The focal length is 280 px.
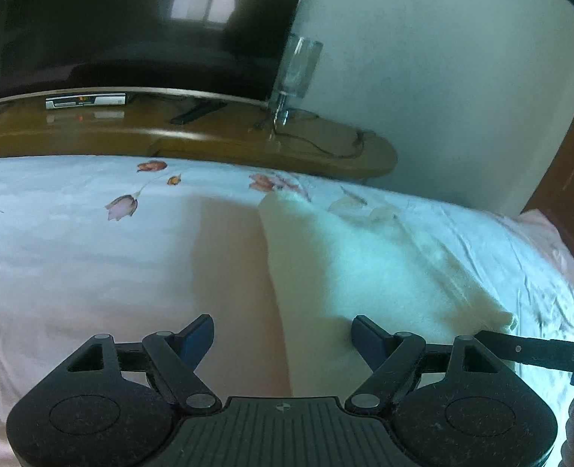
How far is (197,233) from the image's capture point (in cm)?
23.3

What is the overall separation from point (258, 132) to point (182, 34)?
1.077ft

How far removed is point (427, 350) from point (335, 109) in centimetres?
98.8

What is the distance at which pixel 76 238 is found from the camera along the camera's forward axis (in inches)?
7.25

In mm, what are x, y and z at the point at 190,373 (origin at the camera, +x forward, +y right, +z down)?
(71, -28, 40)

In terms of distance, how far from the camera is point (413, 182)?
1.173 m

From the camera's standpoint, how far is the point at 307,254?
0.188m

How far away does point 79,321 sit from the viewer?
5.42 inches

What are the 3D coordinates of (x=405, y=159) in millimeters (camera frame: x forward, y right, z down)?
(1095, 500, -320)

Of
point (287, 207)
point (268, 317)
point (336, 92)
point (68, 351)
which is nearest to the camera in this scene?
point (68, 351)

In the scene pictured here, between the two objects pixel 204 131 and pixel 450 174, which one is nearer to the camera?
pixel 204 131

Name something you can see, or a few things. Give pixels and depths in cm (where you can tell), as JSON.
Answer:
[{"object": "wooden TV stand", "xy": [227, 139], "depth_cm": 60.9}, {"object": "clear glass lamp", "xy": [294, 75]}, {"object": "dark television", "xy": [133, 37], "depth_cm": 48.5}, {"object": "flowered bedsheet", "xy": [77, 255], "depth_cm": 17.2}, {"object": "set-top box", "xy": [86, 102], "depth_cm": 56.4}, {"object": "small white fleecy cloth", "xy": [358, 263], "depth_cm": 18.5}]

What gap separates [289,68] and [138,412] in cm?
86.3

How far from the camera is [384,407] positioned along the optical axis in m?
0.058

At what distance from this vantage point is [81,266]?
16.7 centimetres

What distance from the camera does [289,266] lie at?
187 mm

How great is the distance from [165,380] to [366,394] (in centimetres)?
5.5

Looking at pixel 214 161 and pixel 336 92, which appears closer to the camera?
pixel 214 161
